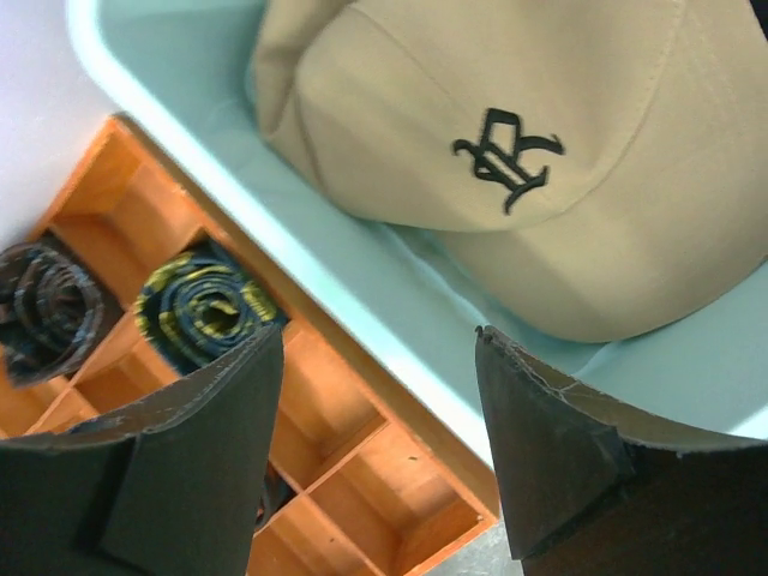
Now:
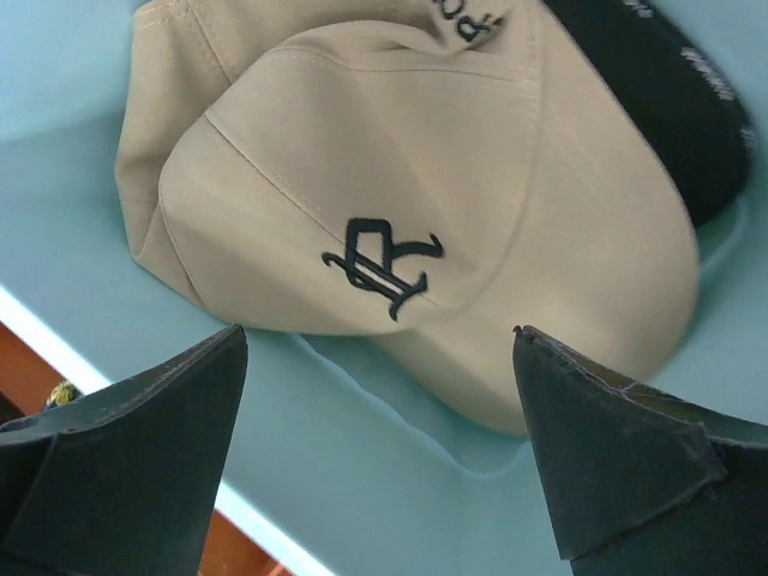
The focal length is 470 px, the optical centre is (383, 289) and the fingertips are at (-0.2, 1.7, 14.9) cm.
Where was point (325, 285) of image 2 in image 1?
[450, 173]
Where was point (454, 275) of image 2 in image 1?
[572, 172]
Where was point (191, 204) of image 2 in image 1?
[331, 90]
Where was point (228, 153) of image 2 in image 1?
[380, 38]
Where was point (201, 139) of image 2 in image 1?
[351, 27]
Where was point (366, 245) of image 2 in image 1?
[498, 135]
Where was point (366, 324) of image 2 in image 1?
[476, 218]
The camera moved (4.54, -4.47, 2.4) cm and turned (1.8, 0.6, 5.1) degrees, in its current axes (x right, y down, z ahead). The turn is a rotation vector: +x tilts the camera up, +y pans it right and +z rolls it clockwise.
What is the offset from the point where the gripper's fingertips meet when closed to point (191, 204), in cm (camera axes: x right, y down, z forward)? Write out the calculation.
Same point in image 1: (331, 90)
Lens distortion: small
Corrected for the turn = (331, 90) rotated by (-1.8, -0.6, -5.1) degrees = (310, 112)
Shift in x = 310 - 191 = 119 px
Pixels from centre = 310 - 383 = -73 px
Depth = (focal length * move right - pixels from centre * move ahead) / shift = (470 * 4.54 - (-73) * 2.4) / 119 = (2133.8 - (-175.2)) / 119 = 2309 / 119 = 19.4 cm
Right of the camera = (x - centre x) * depth / focal length = (191 - 383) * 19.4 / 470 = -7.9 cm
Down from the camera = (y - centre y) * depth / focal length = (204 - 289) * 19.4 / 470 = -3.5 cm
From the fingertips = (right, down, depth) - fingertips = (-7.9, -3.5, 19.4) - (-0.2, 1.7, 14.9) = (-7.7, -5.2, 4.5) cm
Between the fingers? no
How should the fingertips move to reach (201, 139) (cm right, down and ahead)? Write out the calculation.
Same point in image 1: (351, 27)
Lens distortion: small
Corrected for the turn = (351, 27) rotated by (-1.8, -0.6, -5.1) degrees = (324, 50)
Shift in x = 324 - 201 = 123 px
Pixels from centre = 324 - 383 = -59 px
Depth = (focal length * move right - pixels from centre * move ahead) / shift = (470 * 4.54 - (-59) * 2.4) / 123 = (2133.8 - (-141.6)) / 123 = 2275.4 / 123 = 18.5 cm
Right of the camera = (x - centre x) * depth / focal length = (201 - 383) * 18.5 / 470 = -7.2 cm
Down from the camera = (y - centre y) * depth / focal length = (139 - 289) * 18.5 / 470 = -5.9 cm
From the fingertips = (right, down, depth) - fingertips = (-7.2, -5.9, 18.5) - (-0.2, 1.7, 14.9) = (-7.0, -7.6, 3.6) cm
Between the fingers? no
